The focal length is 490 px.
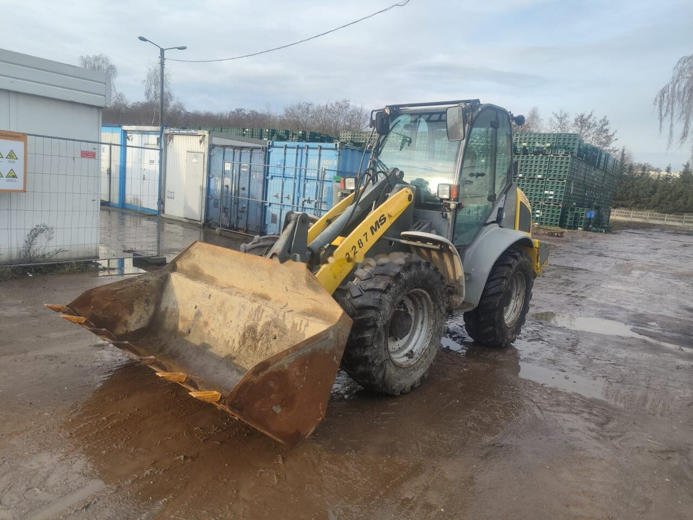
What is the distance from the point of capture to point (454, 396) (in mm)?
4586

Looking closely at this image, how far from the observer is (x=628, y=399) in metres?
4.87

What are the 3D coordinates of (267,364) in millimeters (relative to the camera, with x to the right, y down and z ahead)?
(-460, 605, 2865)

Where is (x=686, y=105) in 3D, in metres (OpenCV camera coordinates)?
(12.71, -5.77, 18.45)

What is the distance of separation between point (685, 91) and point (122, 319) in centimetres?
2135

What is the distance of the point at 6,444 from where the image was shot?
3166mm

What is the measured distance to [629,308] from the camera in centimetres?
885

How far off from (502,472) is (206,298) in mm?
2665

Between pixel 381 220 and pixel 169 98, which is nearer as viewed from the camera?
pixel 381 220

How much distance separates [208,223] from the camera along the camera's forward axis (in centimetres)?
1623

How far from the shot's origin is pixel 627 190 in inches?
1447

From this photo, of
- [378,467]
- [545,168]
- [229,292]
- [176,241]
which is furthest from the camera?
[545,168]

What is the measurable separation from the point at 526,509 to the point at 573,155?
20.9 m

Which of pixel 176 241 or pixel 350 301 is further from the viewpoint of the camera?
pixel 176 241

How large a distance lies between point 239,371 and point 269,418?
0.95 meters

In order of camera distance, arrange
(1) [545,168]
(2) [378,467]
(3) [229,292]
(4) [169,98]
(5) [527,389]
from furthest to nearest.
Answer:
(4) [169,98], (1) [545,168], (5) [527,389], (3) [229,292], (2) [378,467]

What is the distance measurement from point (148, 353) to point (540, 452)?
318 centimetres

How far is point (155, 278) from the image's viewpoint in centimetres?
457

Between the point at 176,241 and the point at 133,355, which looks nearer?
the point at 133,355

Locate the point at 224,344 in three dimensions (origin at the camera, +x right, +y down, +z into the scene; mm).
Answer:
(-986, 680, 3990)

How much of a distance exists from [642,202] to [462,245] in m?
37.3

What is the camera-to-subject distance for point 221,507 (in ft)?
9.10

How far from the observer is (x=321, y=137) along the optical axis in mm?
15414
